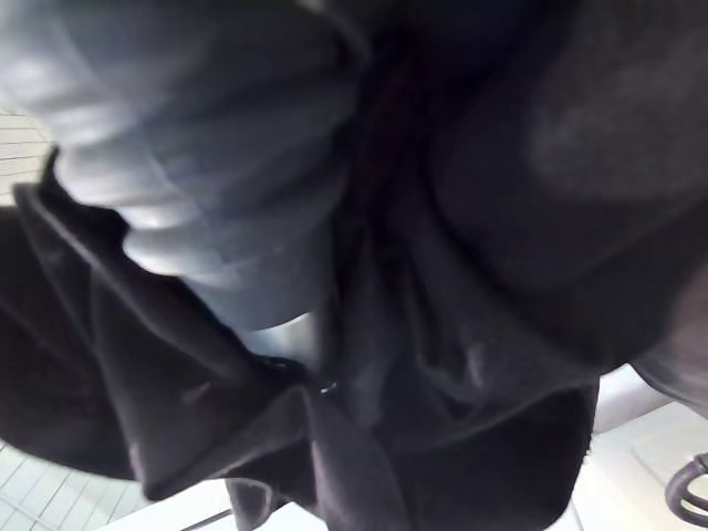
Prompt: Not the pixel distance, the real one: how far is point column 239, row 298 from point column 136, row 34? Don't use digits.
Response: four centimetres

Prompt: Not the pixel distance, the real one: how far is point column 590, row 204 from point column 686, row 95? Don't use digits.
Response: two centimetres

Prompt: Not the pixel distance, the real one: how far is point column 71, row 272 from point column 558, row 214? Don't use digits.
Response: ten centimetres

